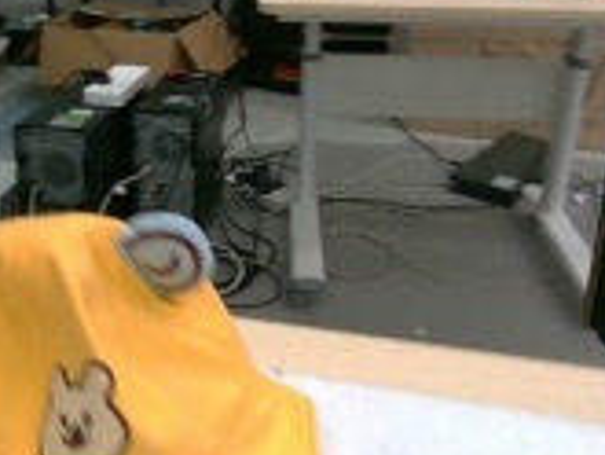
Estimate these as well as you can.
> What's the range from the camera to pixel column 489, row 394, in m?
It's about 0.479 metres away.
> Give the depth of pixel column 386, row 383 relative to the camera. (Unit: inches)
Roughly 19.0 inches from the viewpoint.
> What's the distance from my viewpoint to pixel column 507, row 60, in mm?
Around 1919 millimetres.
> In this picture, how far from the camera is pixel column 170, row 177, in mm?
Its depth is about 1836 millimetres.
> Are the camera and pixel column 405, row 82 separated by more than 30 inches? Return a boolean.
true
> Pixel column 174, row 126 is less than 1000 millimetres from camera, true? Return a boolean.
false
